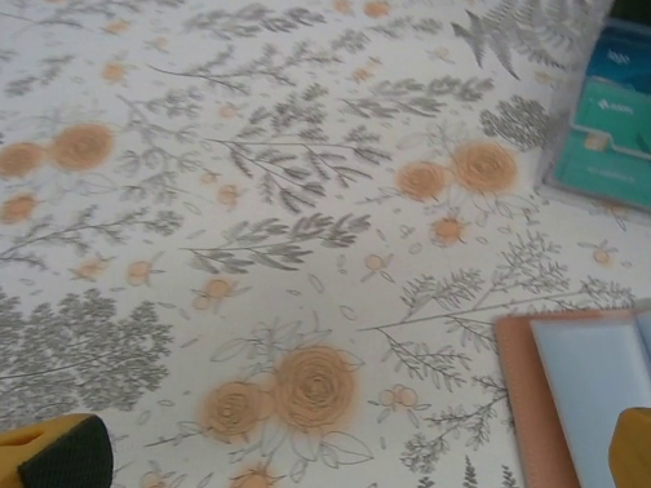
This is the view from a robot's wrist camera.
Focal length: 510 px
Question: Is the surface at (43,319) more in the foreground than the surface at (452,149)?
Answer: yes

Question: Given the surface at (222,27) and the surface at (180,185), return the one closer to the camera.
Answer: surface at (180,185)

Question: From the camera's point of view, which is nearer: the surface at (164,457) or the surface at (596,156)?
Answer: surface at (164,457)

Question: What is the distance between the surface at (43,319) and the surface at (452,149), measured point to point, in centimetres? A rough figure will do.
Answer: 26

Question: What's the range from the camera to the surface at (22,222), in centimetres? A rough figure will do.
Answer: 31

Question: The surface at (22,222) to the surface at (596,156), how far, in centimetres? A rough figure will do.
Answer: 35

